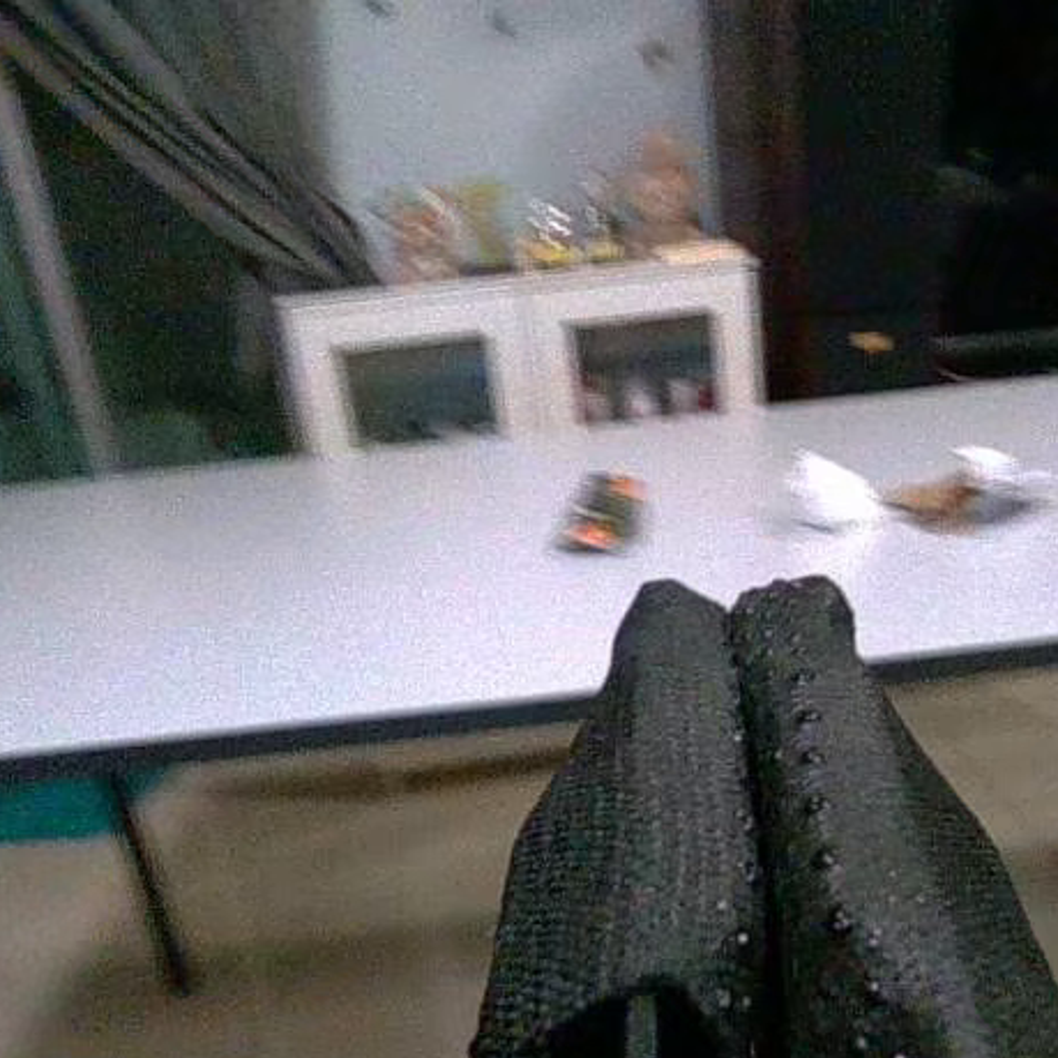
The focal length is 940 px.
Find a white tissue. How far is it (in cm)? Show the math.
Position in the image: (833, 496)
Opposite edges: (788, 479), (882, 517)
Span in the image = √((882 - 788)² + (517 - 479)²) = 101 px
Real span ≈ 7.2 cm
Depth = focal length · real span / span in the image = 940 · 7.2 / 101 = 67.0 cm
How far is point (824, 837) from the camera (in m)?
0.062
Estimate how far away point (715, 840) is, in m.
0.062
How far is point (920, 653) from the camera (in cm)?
45.7
